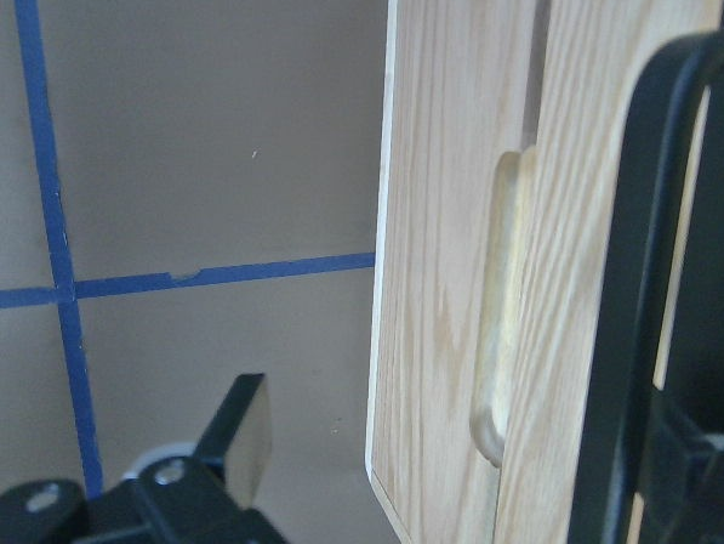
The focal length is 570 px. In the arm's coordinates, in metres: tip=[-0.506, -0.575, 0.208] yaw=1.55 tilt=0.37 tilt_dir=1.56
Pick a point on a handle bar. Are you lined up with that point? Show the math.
Handle bar: at (631, 265)
Where the gripper would land: (301, 251)
Offset right in the image ≈ 0.023 m
Offset up in the image ≈ 0.043 m (measured parallel to the ground, though from here the point appears below the landing spot)
Image right, in the arm's axes = (cos(yaw), sin(yaw)) = (cos(1.55), sin(1.55)) = (0.021, 1.000)
Image up, in the arm's axes = (-sin(yaw), cos(yaw)) = (-1.000, 0.021)
Move = offset right * image right + offset up * image up = 0.023 * (0.021, 1.000) + 0.043 * (-1.000, 0.021) = (-0.043, 0.024) m
New position = tip + move = (-0.506, -0.575) + (-0.043, 0.024) = (-0.549, -0.551) m
Length of the move = sqrt((-0.043)^2 + 0.024^2) = 0.049 m
Lined up (within 0.02 m)? 0.049 >= 0.02, so no
